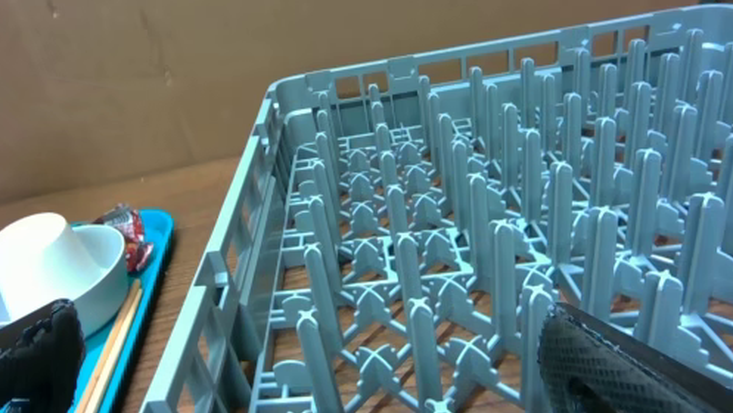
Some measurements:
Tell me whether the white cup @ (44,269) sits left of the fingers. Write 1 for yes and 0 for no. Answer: 1
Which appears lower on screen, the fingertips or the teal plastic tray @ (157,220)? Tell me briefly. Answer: The fingertips are lower in the frame.
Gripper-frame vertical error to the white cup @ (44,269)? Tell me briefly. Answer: It's 6.1 inches down in the gripper's frame.
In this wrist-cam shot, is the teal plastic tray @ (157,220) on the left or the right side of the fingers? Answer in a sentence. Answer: The teal plastic tray @ (157,220) is positioned to the gripper's left.
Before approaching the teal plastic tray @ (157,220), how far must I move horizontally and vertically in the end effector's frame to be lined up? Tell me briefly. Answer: Go 6.3 inches left and 7.9 inches down.
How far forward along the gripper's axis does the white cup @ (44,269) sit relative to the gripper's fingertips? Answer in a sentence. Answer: The remaining forward travel before the fingers are even with the white cup @ (44,269) is 8.4 inches.
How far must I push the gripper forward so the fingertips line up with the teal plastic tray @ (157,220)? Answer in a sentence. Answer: Along the gripper's pointing direction, the teal plastic tray @ (157,220) lies ahead of the fingertips by 13.8 inches.
